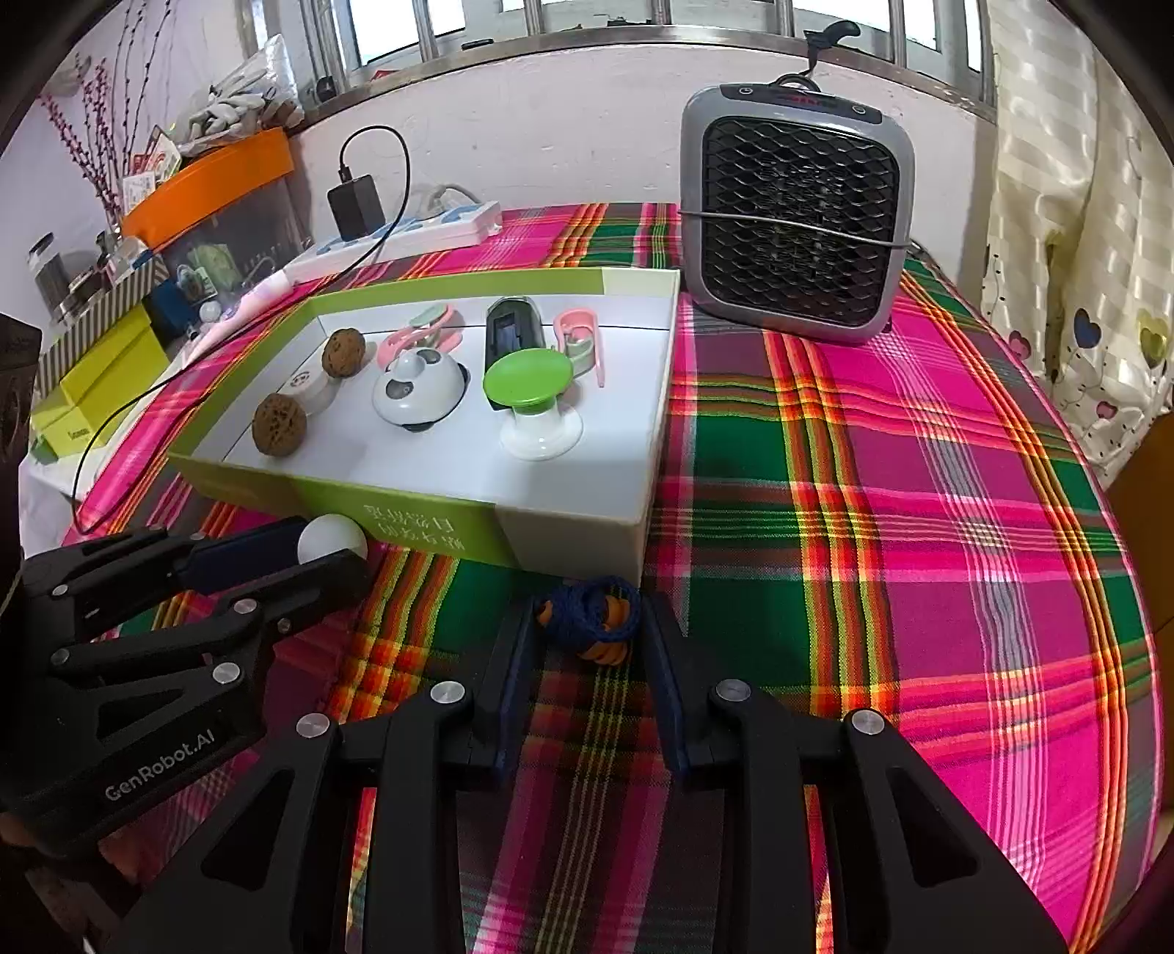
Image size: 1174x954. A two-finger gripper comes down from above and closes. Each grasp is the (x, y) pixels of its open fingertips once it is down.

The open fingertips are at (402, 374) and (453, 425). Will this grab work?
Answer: No

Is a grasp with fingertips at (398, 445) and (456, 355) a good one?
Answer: Yes

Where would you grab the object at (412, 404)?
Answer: [[368, 453], [470, 346]]

